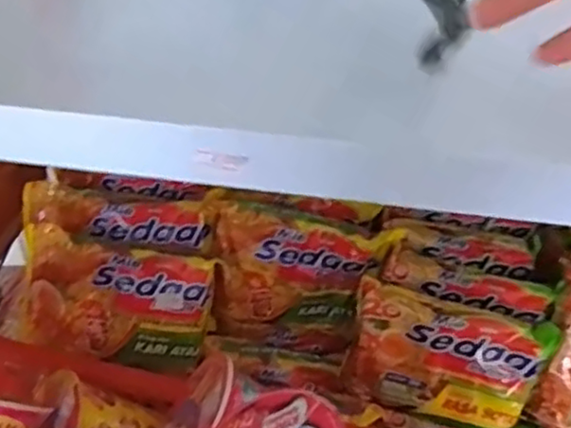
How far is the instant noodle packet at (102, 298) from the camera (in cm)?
52.7
